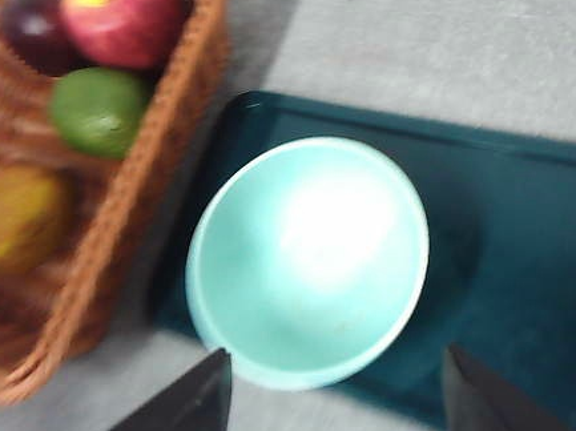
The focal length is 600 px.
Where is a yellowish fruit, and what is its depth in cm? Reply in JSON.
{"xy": [15, 221], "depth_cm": 35.8}
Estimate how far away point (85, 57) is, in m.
0.383
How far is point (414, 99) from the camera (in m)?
0.363
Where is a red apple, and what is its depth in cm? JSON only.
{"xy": [121, 11], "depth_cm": 35.7}
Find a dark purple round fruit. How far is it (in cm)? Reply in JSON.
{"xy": [35, 28], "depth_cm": 37.8}
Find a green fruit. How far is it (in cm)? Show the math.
Pixel: (99, 111)
Edge pixels: (82, 151), (109, 70)
Size in pixels = sqrt((109 - 82)^2 + (151 - 70)^2) = 85 px
Physical size ≈ 5.2 cm
Depth = focal length * physical size / size in pixels = 600 * 5.2 / 85 = 36.7 cm
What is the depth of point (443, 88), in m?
0.359
